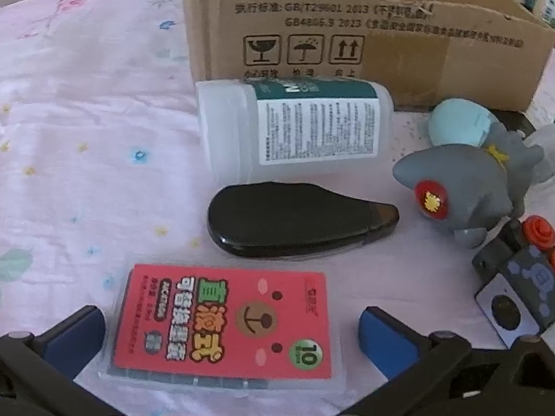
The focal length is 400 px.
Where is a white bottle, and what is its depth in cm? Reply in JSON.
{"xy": [264, 130], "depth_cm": 15.4}
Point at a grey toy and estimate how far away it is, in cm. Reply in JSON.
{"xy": [466, 188], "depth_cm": 14.6}
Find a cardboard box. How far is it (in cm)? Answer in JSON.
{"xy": [285, 4], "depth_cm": 18.1}
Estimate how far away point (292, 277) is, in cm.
15.2
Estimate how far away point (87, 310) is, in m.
0.132
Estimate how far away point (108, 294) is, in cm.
15.9
